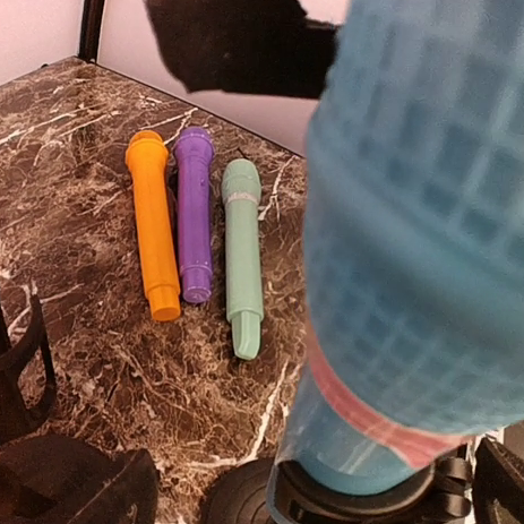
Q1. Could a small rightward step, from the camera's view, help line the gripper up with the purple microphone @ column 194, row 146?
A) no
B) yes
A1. A)

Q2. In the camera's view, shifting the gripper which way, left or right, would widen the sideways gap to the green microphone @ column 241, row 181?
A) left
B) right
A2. B)

